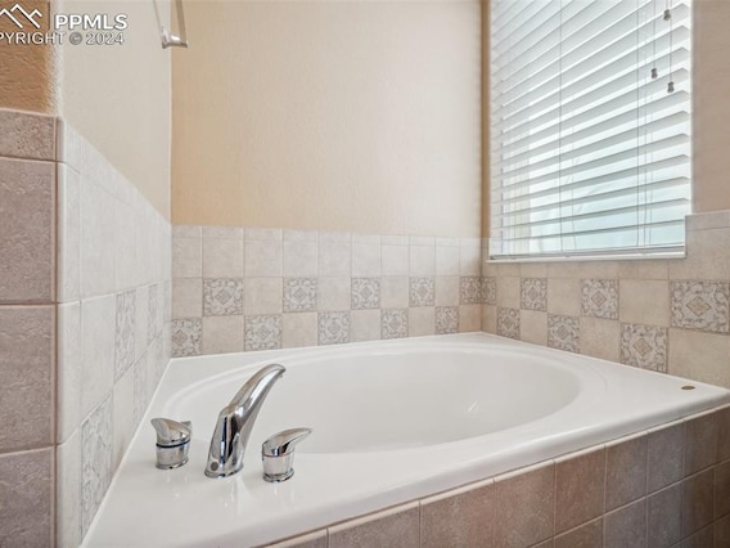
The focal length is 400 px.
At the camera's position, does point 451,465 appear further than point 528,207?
No

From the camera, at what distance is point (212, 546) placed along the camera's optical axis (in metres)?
0.47

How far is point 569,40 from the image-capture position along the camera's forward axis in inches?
59.9

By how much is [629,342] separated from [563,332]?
251 mm

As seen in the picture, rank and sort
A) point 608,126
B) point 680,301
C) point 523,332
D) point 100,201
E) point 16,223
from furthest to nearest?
point 523,332 → point 608,126 → point 680,301 → point 100,201 → point 16,223

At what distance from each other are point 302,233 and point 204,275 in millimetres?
402

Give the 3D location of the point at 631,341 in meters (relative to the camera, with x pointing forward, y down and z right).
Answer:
(1.28, 0.22, 0.88)

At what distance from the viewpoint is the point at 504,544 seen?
0.66 m

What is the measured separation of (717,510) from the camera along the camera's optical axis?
38.1 inches

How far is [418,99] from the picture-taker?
6.04 feet

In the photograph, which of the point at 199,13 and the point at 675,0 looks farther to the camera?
the point at 199,13

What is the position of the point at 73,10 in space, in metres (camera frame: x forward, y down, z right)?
(0.47, -0.31, -0.34)

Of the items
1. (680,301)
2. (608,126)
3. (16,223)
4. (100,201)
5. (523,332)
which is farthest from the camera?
(523,332)

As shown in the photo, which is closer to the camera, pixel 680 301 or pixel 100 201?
pixel 100 201

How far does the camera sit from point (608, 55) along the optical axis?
1372 millimetres

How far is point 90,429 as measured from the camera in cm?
52

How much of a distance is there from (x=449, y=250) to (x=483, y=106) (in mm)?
755

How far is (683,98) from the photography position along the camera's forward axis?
115 cm

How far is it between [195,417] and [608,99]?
5.47ft

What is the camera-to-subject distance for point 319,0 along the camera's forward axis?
1646mm

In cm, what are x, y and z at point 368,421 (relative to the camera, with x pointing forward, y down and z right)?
(152, 56, 1)

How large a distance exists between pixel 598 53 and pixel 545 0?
435mm

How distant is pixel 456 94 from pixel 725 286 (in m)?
1.37
